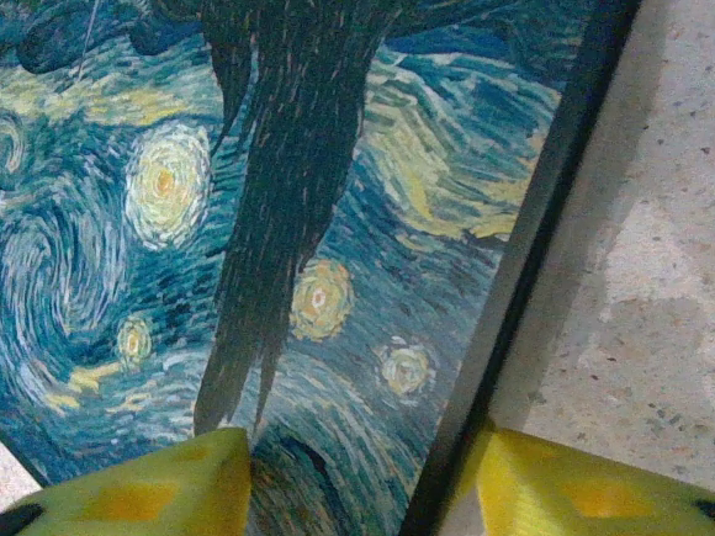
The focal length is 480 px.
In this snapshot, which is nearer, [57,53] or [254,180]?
[254,180]

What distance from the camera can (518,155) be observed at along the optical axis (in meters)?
0.072

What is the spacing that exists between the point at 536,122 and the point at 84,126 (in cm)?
11.9

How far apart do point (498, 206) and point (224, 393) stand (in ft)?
0.209

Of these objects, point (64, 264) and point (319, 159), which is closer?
point (319, 159)

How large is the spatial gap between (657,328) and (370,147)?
0.340ft

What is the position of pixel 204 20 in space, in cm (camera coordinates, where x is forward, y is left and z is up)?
(11.0, 3.5, 5.7)

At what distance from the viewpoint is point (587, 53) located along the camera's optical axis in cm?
6.9

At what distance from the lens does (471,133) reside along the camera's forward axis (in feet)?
0.249

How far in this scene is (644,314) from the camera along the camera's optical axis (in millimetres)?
137

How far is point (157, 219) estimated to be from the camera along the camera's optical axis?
0.113m

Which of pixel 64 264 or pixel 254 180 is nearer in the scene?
pixel 254 180

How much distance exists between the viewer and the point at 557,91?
0.070 metres

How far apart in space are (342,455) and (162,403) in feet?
0.154

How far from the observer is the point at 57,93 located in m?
0.139

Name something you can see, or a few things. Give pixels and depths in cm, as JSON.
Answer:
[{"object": "painted box", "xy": [208, 219], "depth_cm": 10.4}]

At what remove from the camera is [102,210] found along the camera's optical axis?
123 millimetres

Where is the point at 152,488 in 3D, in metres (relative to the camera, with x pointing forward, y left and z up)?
(0.071, 0.031, -0.033)
